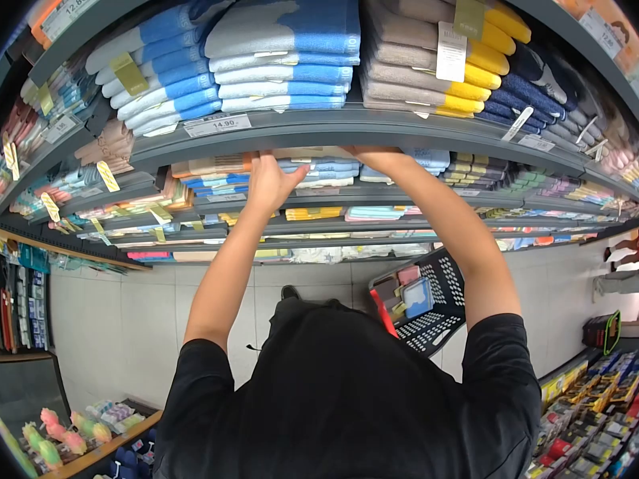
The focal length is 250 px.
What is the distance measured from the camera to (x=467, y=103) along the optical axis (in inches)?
10.88

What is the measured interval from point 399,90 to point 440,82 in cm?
5.9

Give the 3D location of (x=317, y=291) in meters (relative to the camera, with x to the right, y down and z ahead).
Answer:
(-0.015, 0.342, 1.589)

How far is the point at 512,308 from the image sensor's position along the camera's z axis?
9.39 inches

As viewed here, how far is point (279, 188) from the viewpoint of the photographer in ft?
1.31

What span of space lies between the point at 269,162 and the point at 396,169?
0.21 meters

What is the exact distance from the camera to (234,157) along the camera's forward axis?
453 mm

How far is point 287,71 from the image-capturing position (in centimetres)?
25.1

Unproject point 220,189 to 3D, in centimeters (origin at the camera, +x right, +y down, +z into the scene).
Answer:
(-24.7, -12.4, 56.8)

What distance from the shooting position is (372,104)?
0.31 meters

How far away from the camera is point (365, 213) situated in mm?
779

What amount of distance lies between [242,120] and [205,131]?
62 mm

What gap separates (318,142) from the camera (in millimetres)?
457

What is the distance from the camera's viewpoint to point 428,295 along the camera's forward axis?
4.532 feet

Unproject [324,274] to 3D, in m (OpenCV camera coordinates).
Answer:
(0.033, 0.236, 1.671)

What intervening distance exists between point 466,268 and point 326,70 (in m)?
0.33
